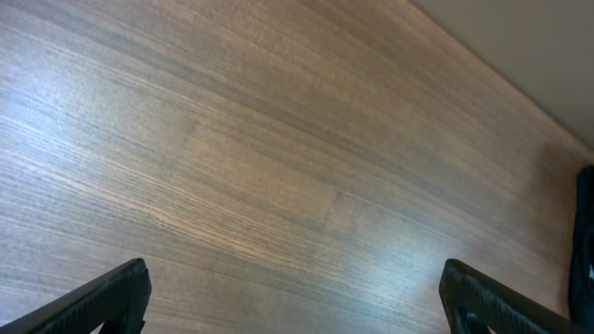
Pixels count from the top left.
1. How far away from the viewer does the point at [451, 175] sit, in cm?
40.7cm
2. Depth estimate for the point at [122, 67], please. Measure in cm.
26.4cm
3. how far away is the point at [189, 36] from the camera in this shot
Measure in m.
0.289m
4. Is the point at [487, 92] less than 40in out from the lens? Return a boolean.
True
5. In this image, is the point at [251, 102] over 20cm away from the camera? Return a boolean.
True
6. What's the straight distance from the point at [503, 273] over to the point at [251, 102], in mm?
426mm
